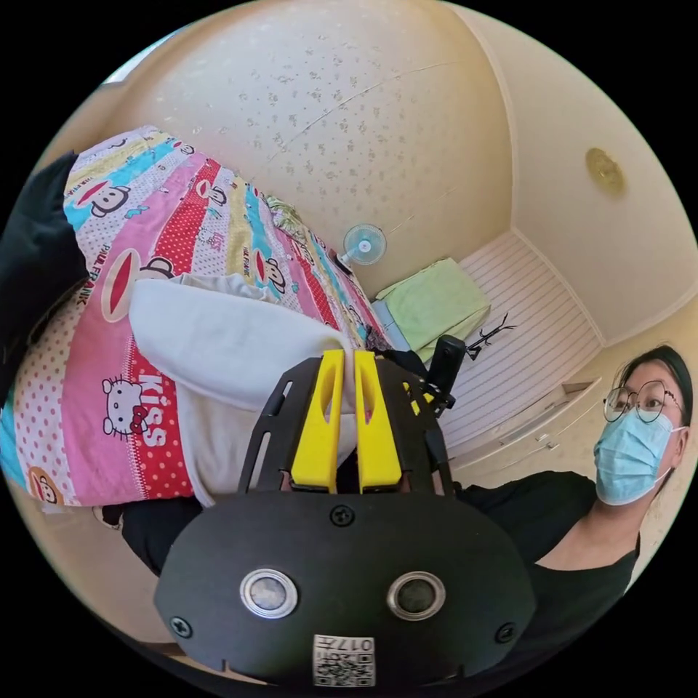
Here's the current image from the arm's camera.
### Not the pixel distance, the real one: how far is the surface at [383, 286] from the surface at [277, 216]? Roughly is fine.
1.8 meters

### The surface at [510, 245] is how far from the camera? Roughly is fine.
2.2 meters

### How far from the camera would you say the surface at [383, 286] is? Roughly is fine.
2.5 meters

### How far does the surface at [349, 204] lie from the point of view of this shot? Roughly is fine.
1.4 meters

